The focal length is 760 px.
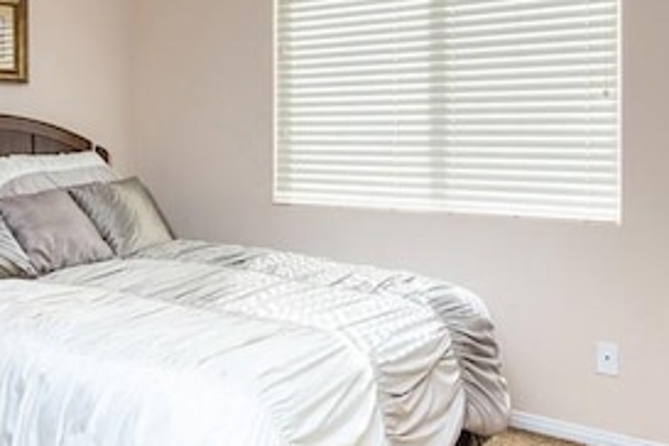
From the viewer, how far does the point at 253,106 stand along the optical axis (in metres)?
3.76

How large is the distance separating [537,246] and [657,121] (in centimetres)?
64

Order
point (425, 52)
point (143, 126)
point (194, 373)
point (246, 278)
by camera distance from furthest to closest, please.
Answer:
point (143, 126), point (425, 52), point (246, 278), point (194, 373)

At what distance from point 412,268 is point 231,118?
1.21 metres

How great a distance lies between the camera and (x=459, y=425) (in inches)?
96.3

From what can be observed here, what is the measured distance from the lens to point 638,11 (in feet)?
9.33

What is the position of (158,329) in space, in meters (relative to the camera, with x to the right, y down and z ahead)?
(-0.47, 0.28, 2.02)

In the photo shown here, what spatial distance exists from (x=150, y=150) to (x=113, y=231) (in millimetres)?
1055

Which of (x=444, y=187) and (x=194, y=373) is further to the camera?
(x=444, y=187)

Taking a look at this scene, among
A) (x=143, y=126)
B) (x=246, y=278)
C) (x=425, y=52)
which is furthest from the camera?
(x=143, y=126)

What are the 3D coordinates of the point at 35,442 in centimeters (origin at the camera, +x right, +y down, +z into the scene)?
(-75, 54, 189)

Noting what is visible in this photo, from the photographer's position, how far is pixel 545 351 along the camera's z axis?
3160 mm

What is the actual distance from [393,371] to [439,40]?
1656mm

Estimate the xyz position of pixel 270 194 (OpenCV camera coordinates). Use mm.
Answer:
(-326, -146, 3761)

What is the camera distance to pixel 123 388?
5.84 ft

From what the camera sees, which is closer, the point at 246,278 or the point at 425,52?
the point at 246,278

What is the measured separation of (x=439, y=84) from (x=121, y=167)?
185 cm

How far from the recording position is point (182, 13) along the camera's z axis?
3.93m

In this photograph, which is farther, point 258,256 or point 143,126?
point 143,126

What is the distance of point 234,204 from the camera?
3.87m

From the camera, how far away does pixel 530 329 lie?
3180 millimetres

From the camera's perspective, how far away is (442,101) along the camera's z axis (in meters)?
3.27

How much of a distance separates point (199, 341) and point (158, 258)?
1255 mm
